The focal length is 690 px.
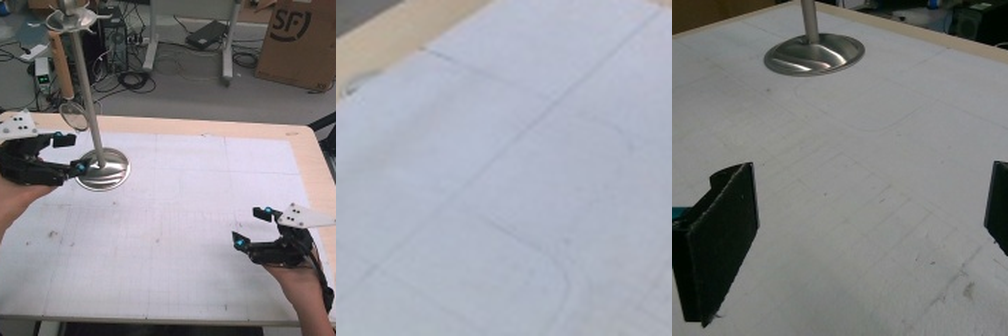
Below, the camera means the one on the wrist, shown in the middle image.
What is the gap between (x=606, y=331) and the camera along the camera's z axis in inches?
14.51

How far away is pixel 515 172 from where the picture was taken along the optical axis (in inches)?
18.11

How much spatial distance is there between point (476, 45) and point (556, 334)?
0.290 meters

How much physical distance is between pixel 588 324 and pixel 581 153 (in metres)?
0.144

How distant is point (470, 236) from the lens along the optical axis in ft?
1.353

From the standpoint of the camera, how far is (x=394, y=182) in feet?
1.458

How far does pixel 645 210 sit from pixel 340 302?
0.643 ft

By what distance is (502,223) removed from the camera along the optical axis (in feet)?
1.389

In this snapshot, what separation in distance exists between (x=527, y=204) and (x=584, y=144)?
0.075 m

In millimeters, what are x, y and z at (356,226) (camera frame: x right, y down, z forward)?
(-90, 35, 411)

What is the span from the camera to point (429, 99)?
516mm

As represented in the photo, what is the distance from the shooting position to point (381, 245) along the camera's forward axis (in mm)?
401

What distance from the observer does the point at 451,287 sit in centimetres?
38.2

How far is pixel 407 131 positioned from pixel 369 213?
0.085 meters

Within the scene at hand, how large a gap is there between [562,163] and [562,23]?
0.191m

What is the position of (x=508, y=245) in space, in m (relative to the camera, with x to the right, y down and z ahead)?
(0.002, 0.046, 0.410)

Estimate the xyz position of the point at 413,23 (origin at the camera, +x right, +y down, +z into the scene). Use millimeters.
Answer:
(-85, -135, 637)

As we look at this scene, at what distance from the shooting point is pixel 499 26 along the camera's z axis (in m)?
0.606
